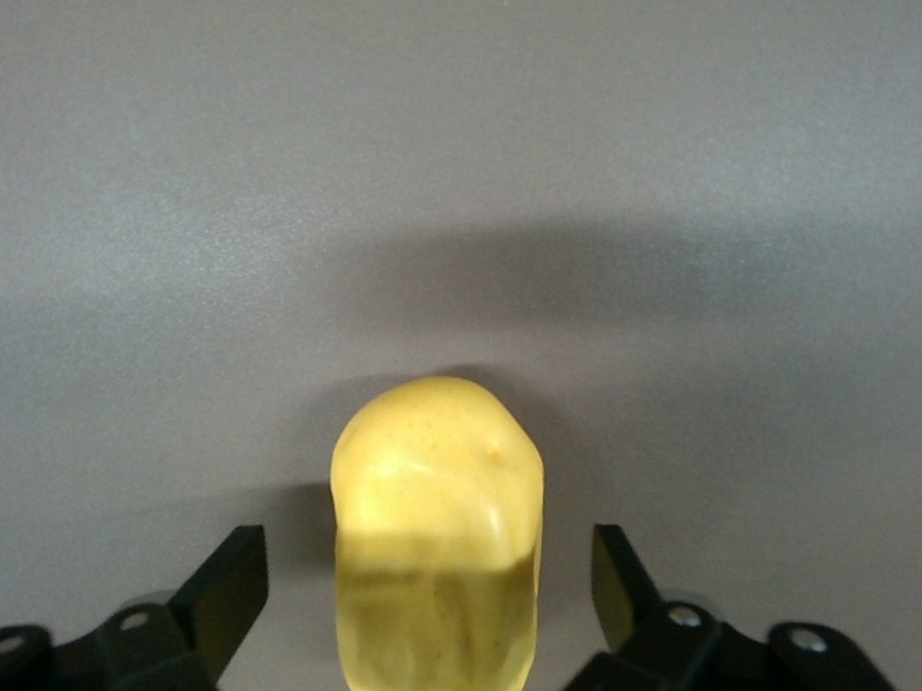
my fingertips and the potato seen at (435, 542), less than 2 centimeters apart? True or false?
False.

